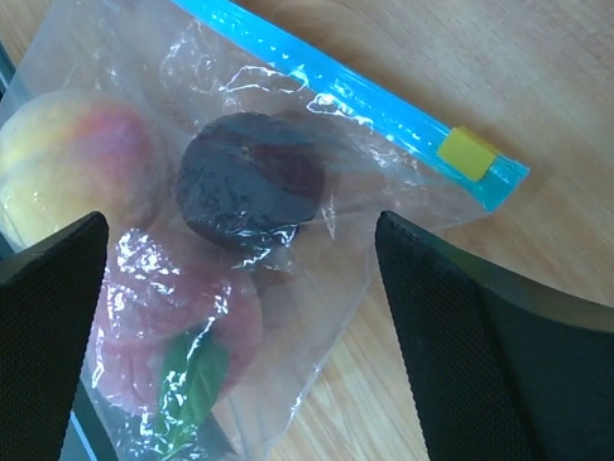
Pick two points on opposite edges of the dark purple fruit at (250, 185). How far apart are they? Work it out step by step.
Actual size ≈ 5.4 cm
Edge pixels: (239, 248), (263, 115)
Size in pixels = √((263 − 239)² + (248 − 115)²) = 135 px
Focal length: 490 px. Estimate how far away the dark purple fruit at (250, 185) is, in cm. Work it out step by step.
Distance from the camera = focal length × actual size / size in pixels = 490 × 5.4 / 135 = 19.6 cm
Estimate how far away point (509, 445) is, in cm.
7.7
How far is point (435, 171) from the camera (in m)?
0.16
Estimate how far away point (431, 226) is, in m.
0.17
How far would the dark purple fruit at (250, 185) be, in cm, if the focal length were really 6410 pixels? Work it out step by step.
Distance from the camera = focal length × actual size / size in pixels = 6410 × 5.4 / 135 = 256.4 cm
